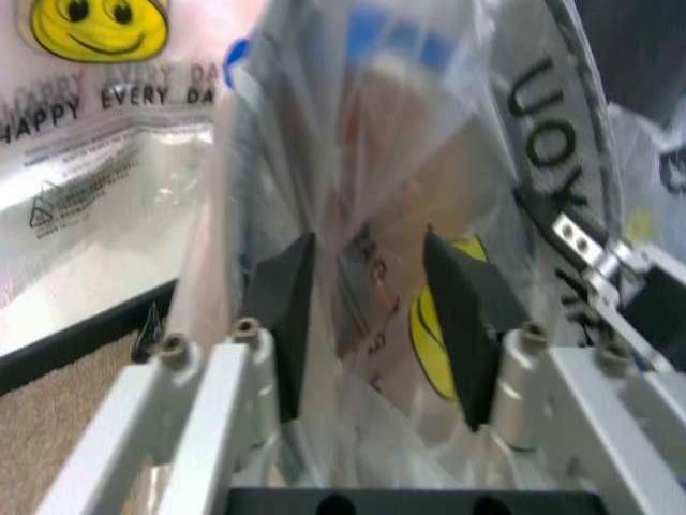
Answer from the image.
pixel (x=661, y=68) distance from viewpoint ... 0.499 meters
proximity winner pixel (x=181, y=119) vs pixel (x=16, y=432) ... Pixel (x=181, y=119)
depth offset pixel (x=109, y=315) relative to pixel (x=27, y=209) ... 0.188 meters
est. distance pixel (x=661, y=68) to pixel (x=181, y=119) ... 0.650 meters
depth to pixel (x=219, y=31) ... 0.338 meters
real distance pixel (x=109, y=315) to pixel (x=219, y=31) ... 0.355 meters
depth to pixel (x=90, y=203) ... 0.359 meters
